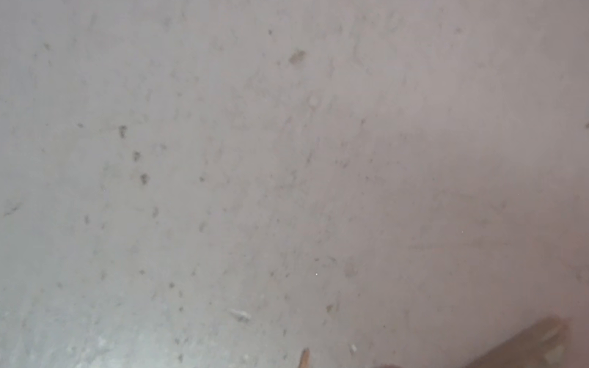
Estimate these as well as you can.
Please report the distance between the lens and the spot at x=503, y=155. 9.4 centimetres
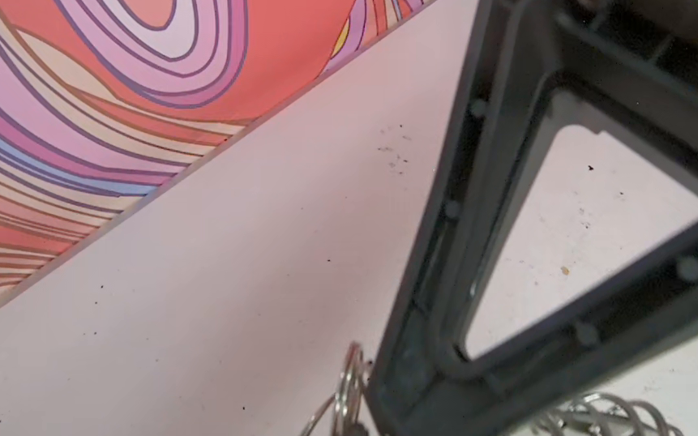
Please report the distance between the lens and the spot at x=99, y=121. 58.0 centimetres
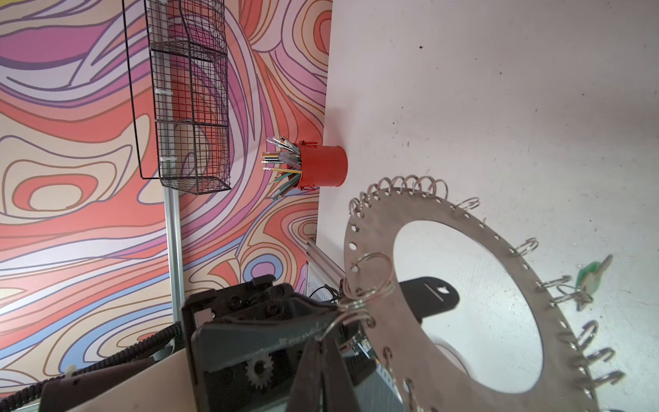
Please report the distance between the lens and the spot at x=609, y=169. 23.7 centimetres
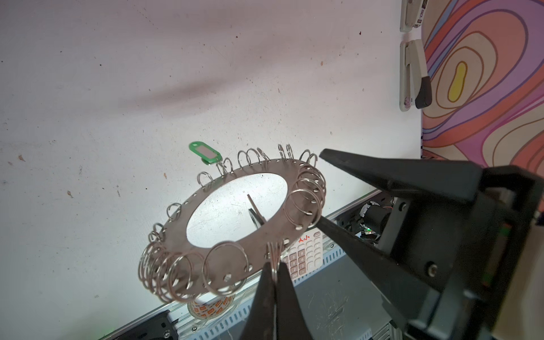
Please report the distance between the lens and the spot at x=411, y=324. 9.8 centimetres
